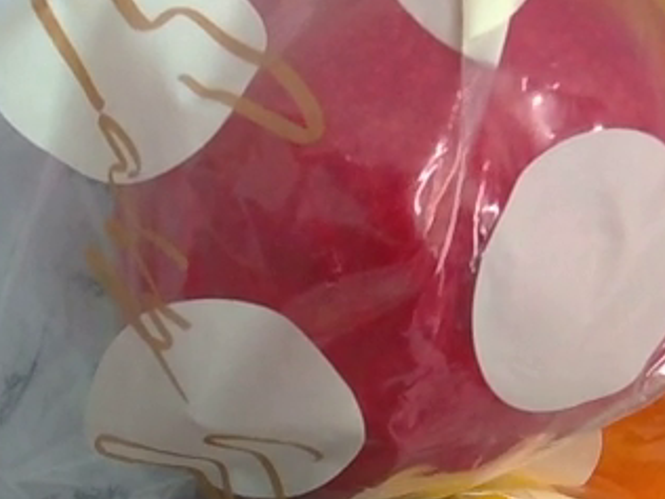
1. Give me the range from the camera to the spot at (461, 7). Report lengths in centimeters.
8.3 centimeters or so.
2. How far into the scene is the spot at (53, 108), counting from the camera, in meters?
About 0.088 meters.
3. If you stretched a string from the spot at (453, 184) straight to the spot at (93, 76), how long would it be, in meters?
About 0.039 meters apart.
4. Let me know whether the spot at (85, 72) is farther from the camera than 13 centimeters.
no
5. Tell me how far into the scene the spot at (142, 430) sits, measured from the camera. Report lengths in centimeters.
About 8.9 centimeters.
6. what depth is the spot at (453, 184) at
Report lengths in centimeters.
Roughly 8.1 centimeters from the viewpoint.
